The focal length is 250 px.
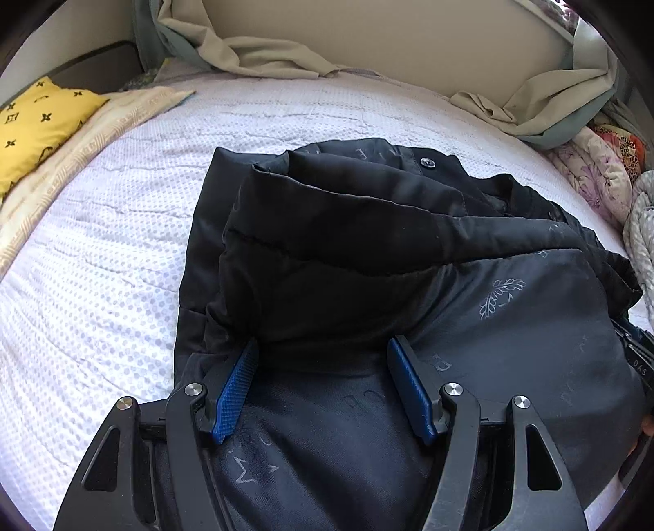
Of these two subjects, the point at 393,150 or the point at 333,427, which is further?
the point at 393,150

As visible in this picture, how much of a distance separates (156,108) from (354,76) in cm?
49.2

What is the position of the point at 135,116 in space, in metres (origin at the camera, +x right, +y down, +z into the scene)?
(-0.332, -0.293, 0.291)

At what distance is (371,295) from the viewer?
101 mm

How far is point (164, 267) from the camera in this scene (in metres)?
0.151

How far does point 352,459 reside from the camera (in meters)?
0.069

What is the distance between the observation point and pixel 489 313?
10.4cm

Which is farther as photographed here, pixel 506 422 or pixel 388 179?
pixel 388 179

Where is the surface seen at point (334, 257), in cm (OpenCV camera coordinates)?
(0.6, -0.8, 9.5)

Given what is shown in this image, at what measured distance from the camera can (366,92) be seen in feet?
1.355

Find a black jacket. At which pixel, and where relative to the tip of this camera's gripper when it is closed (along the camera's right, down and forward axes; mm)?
[409, 262], offset (38, -41, -30)

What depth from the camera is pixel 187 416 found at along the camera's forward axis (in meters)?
0.057

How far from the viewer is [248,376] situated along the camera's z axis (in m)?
0.094

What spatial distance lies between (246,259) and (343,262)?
0.121 ft

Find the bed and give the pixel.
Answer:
(102,245)

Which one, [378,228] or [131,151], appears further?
[131,151]

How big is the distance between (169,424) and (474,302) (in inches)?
5.31

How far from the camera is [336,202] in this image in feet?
0.276

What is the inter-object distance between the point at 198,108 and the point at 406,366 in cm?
47.4
